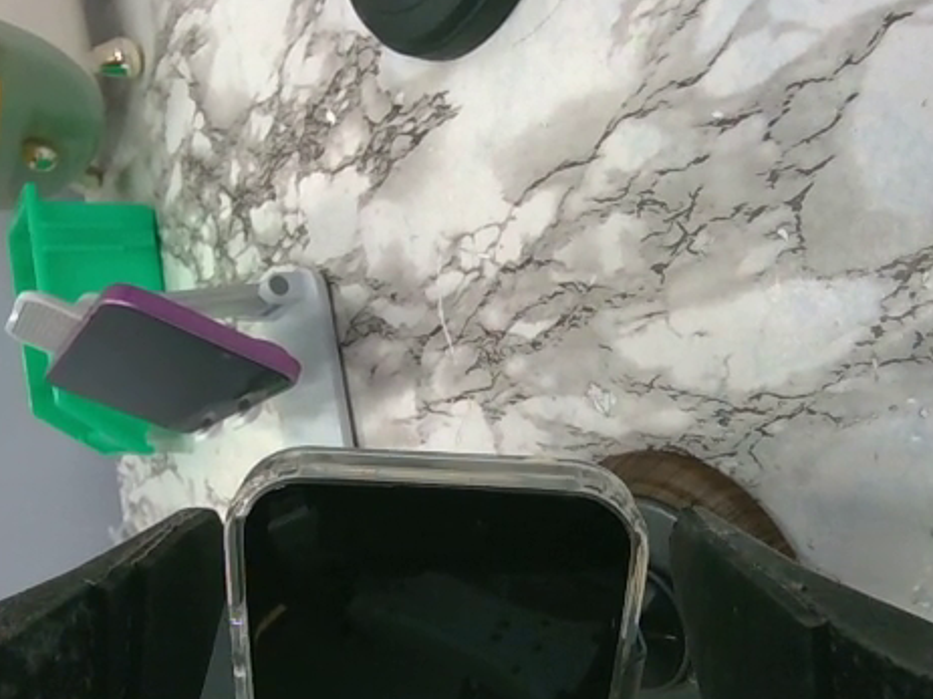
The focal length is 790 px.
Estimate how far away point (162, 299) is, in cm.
25.6
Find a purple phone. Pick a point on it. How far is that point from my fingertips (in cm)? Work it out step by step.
Where the fingertips would meet: pixel (444, 528), depth ~ 14.9 cm
Purple phone: pixel (144, 357), depth ~ 29.4 cm
Forward = object depth - fingertip depth = 29.4 - 14.9 = 14.5 cm
Right of the fingertips ~ -11.8 cm
Down from the fingertips ~ -4.5 cm
Straight-line distance = sqrt(forward**2 + right**2 + down**2) = sqrt(14.5**2 + (-11.8)**2 + (-4.5)**2) = 19.2 cm
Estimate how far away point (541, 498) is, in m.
0.138
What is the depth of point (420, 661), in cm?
15.0
